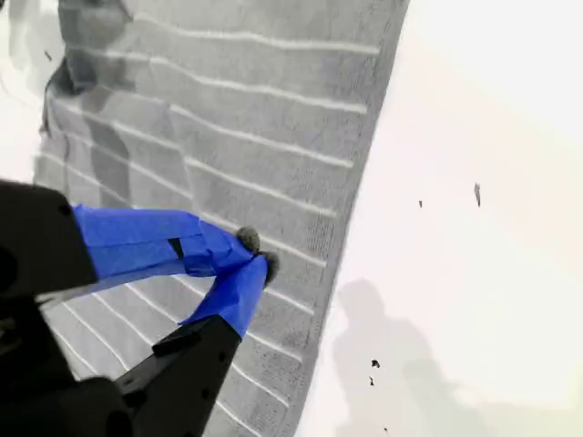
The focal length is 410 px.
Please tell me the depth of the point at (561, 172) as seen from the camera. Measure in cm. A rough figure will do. 15 cm
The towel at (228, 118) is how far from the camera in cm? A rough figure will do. 23 cm
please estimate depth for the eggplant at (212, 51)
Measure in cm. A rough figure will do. I can't see the eggplant here.
